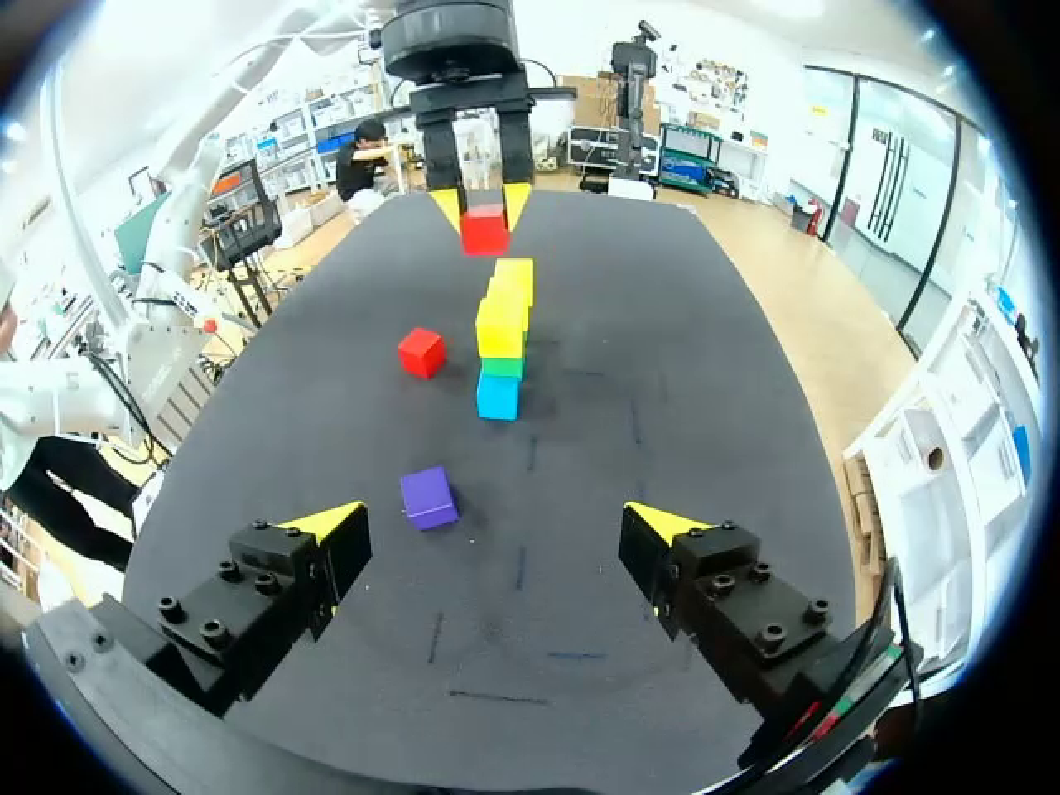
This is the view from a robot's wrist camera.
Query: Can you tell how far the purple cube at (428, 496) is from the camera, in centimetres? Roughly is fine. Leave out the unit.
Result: 21
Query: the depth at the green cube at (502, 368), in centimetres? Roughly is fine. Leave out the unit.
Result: 26
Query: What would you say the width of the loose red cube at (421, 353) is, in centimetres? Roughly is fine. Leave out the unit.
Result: 4
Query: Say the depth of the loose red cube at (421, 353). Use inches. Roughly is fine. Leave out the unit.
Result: 12
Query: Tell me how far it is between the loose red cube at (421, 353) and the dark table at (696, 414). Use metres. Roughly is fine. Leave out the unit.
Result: 0.24
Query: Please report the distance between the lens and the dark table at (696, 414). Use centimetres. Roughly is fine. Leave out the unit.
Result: 27
